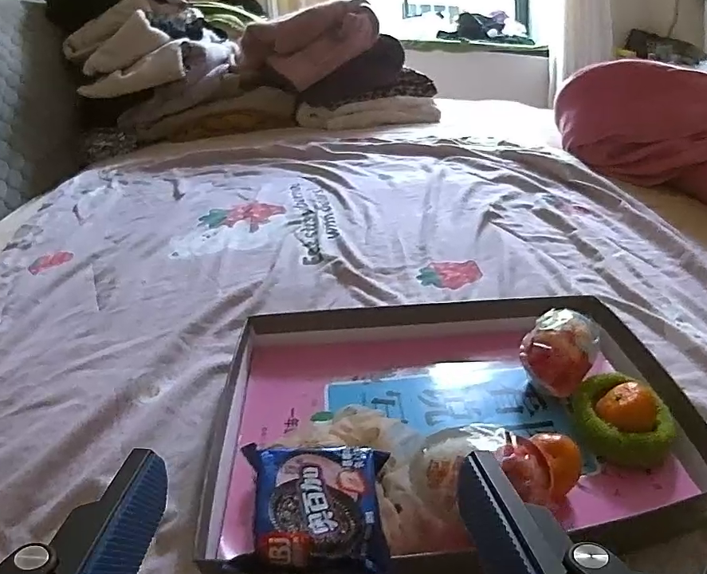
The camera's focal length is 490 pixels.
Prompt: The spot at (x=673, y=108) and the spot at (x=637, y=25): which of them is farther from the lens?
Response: The spot at (x=637, y=25) is further.

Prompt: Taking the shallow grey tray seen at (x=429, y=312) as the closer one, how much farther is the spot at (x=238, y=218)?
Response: By about 23.5 centimeters.

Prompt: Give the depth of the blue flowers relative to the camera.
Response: I don't see any blue flowers in this image.

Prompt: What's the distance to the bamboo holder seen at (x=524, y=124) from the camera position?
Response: I can't answer that: there isn't a bamboo holder in the photo.

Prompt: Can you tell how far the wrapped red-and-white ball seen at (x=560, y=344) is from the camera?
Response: About 31.2 centimeters.

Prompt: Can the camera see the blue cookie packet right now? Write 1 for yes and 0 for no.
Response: 1

